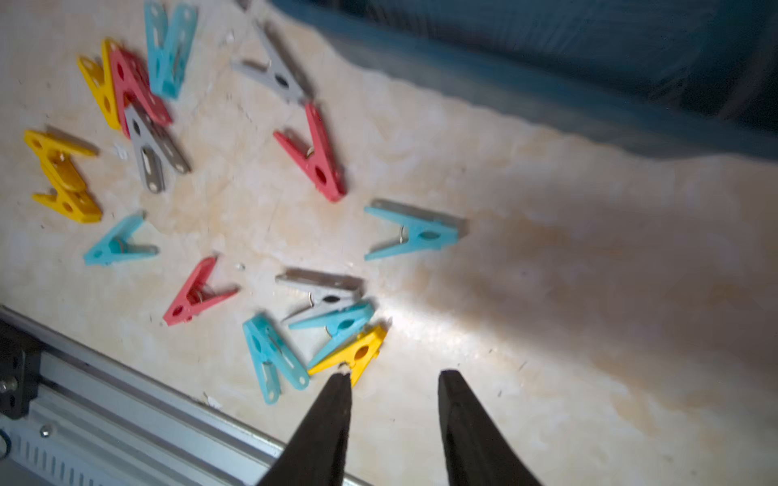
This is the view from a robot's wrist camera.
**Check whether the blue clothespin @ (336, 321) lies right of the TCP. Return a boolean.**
False

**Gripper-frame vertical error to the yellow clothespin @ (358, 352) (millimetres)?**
The gripper should go 46 millimetres down.

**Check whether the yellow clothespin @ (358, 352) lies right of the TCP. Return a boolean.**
False

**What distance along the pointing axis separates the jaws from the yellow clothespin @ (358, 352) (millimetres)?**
59 millimetres along the approach axis.

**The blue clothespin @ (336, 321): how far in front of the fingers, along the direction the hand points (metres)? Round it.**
0.07 metres more.

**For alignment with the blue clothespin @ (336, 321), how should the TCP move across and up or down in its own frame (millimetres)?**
The gripper should go 35 millimetres left and 30 millimetres down.

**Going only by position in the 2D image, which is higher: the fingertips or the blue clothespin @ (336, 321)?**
In the 2D image, the blue clothespin @ (336, 321) appears higher than the fingertips.

